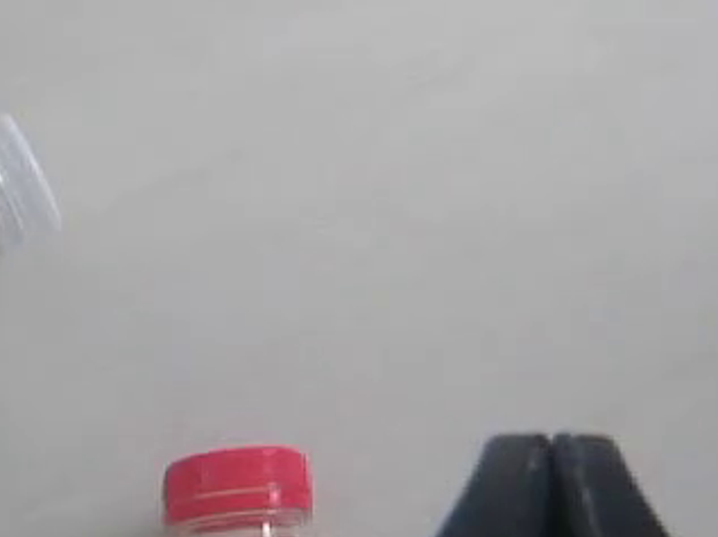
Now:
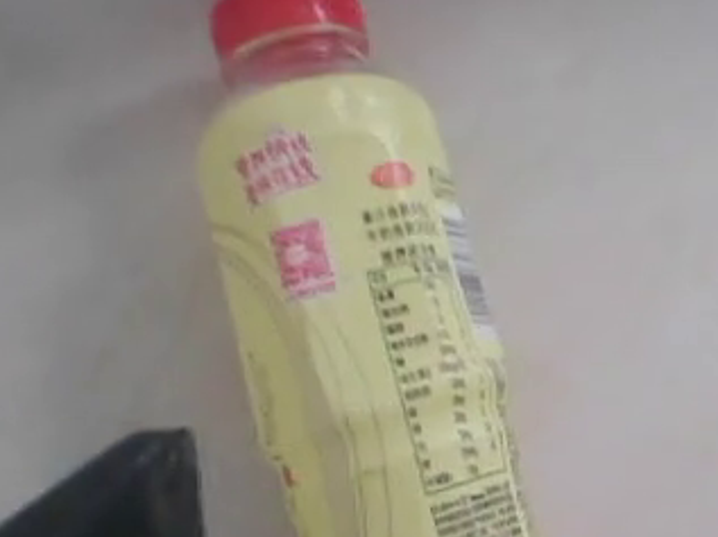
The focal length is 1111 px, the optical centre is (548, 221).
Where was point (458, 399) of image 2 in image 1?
out of view
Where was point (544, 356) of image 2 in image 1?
out of view
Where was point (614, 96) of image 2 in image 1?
out of view
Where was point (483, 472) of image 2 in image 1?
out of view
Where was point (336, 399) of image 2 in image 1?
out of view
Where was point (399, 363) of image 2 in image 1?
out of view
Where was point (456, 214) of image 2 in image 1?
out of view
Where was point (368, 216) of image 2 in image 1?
out of view
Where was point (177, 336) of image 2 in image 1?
out of view
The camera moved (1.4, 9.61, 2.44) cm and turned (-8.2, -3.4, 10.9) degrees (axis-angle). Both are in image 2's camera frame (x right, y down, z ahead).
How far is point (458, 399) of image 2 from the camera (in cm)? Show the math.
Match in image 1: out of view, so can't triangulate
Estimated depth: about 25.8 cm
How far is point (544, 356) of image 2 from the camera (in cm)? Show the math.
Match in image 1: out of view, so can't triangulate
Estimated depth: about 32.3 cm
